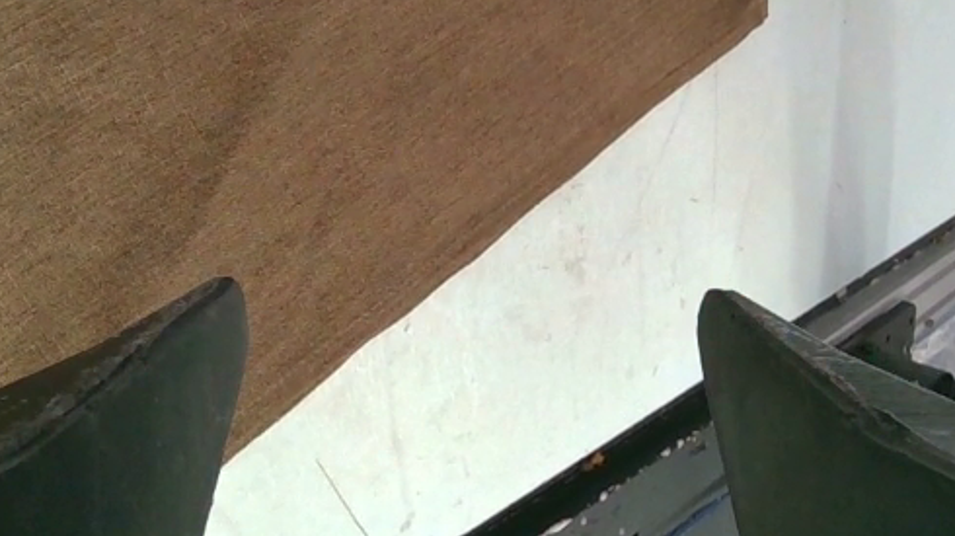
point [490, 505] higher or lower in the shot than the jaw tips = lower
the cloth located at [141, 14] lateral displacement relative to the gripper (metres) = left: 0.10
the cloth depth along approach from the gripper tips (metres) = 0.12
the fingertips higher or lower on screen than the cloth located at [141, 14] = lower
